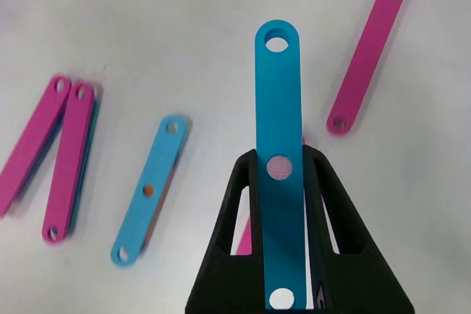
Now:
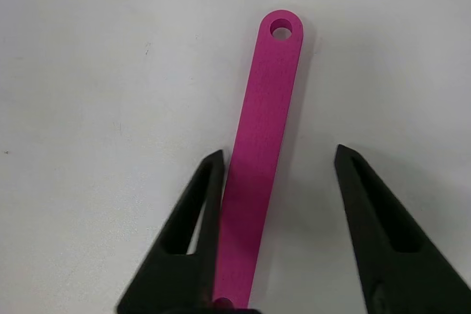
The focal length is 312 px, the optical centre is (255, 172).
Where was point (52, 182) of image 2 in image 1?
[249, 52]
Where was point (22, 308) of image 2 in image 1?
[223, 117]
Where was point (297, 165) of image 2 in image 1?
[391, 61]
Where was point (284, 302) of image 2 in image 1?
[370, 134]
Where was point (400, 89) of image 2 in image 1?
[461, 27]
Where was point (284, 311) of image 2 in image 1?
[370, 139]
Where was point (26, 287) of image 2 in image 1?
[226, 106]
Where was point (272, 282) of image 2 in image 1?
[366, 122]
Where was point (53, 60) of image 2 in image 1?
out of view
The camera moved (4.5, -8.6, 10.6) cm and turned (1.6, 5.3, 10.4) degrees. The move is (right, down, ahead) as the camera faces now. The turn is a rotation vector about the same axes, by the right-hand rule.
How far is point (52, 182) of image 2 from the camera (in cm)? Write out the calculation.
In image 1: (249, 52)
Lens distortion: small
Without the rotation = (249, 52) rotated by (-1.6, -5.3, -10.4) degrees = (200, 66)
Shift in x = 200 - 52 = 148 px
Pixels from centre = 200 - 255 = -55 px
Depth = (focal length · move right - pixels from centre · move ahead) / shift = (312 · 4.5 - (-55) · 10.6) / 148 = (1404 - (-583)) / 148 = 1987 / 148 = 13.4 cm
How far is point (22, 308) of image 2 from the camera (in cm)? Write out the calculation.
In image 1: (223, 117)
Lens distortion: small
Without the rotation = (223, 117) rotated by (-1.6, -5.3, -10.4) degrees = (185, 135)
Shift in y = 135 - 308 = -173 px
Pixels from centre = 135 - 172 = -37 px
Depth = (focal length · move down - pixels from centre · move ahead) / shift = (312 · (-8.6) - (-37) · 10.6) / (-173) = (-2683.2 - (-392.2)) / (-173) = -2291 / (-173) = 13.2 cm
